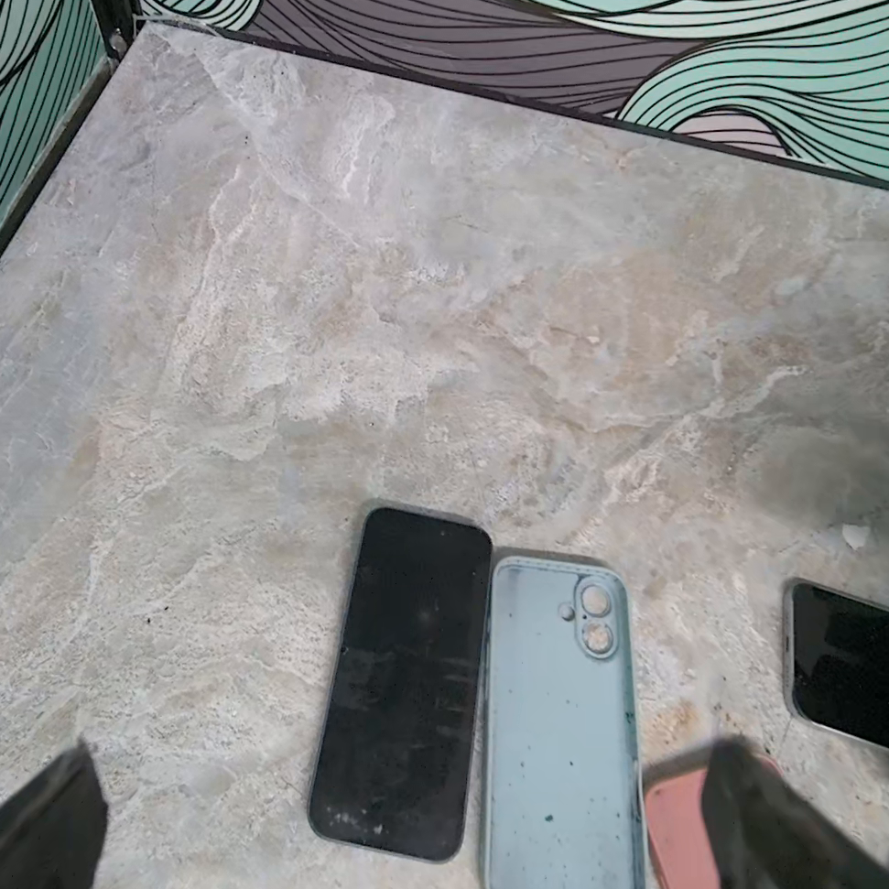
How far is the fingertip position from the light blue case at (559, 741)? Roughly is fine. Say it as you would aloud.
=> Twenty-four centimetres.
